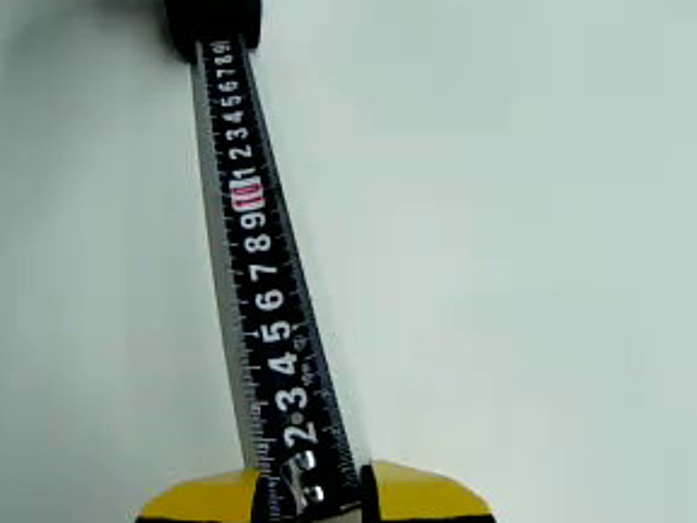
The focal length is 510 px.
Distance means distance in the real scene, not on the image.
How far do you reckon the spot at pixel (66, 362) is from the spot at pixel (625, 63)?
Straight-line distance, the spot at pixel (66, 362) to the spot at pixel (625, 63): 11.8 inches.
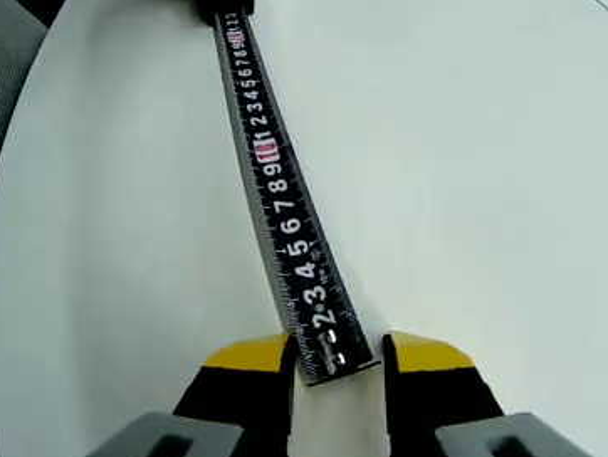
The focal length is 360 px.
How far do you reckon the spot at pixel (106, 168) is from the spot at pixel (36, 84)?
Straight-line distance, the spot at pixel (106, 168) to the spot at pixel (36, 84): 6.3 inches.
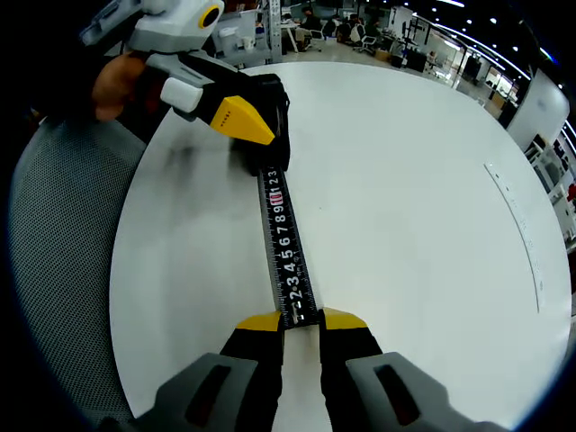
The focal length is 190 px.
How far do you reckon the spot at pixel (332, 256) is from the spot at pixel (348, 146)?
Straight-line distance, the spot at pixel (332, 256) to the spot at pixel (348, 146): 5.3 inches.
